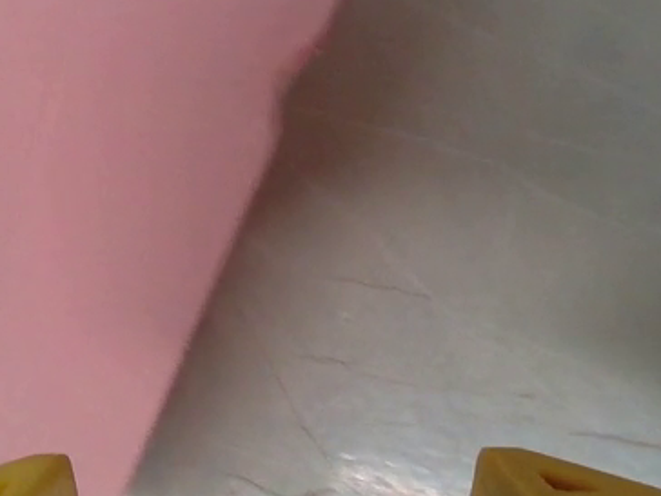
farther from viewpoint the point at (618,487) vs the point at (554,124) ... the point at (554,124)
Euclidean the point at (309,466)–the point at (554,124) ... 8.5 cm
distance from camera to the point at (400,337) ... 13.4 cm
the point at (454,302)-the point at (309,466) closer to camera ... the point at (454,302)
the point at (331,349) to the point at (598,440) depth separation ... 2.5 cm
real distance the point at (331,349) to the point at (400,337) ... 1.6 cm
